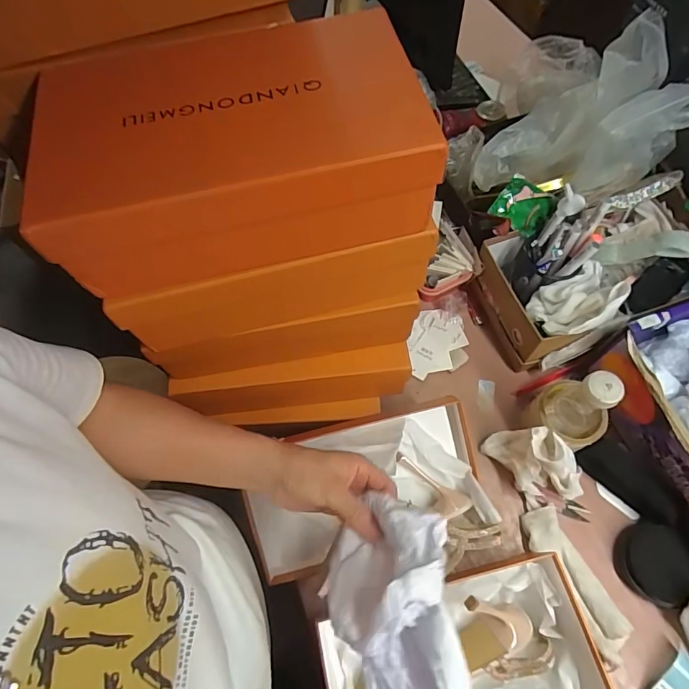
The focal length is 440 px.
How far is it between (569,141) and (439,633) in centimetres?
62.9

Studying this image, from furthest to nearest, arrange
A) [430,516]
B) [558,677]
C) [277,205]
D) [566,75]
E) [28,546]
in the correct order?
[566,75]
[558,677]
[430,516]
[277,205]
[28,546]

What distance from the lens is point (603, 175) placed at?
66.7 centimetres

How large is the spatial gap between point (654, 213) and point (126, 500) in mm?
829

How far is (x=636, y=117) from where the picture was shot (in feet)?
1.81

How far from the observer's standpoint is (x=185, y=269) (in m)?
0.34

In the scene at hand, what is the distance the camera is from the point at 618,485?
61.1 cm

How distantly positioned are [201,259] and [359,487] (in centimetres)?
25.1

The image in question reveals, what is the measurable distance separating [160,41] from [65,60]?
77mm

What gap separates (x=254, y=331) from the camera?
0.45 metres

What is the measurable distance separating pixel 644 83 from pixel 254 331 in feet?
2.00

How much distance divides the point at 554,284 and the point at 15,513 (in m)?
0.68

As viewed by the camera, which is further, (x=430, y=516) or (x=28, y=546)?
(x=430, y=516)

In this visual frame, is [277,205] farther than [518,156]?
No

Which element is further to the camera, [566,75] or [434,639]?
[566,75]

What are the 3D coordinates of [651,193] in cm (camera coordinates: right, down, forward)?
(48.4, -23.9, 68.8)

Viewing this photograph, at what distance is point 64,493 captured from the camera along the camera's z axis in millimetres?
249

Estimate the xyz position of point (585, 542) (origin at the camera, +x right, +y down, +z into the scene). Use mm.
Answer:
(321, 263, 595)

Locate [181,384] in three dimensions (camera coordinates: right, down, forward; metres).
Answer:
(-0.193, 0.047, 0.527)

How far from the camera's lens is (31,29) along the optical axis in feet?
1.11

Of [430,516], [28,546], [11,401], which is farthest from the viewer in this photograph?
[430,516]

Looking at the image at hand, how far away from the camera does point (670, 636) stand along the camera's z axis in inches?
21.38

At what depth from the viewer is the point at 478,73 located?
1.01 m
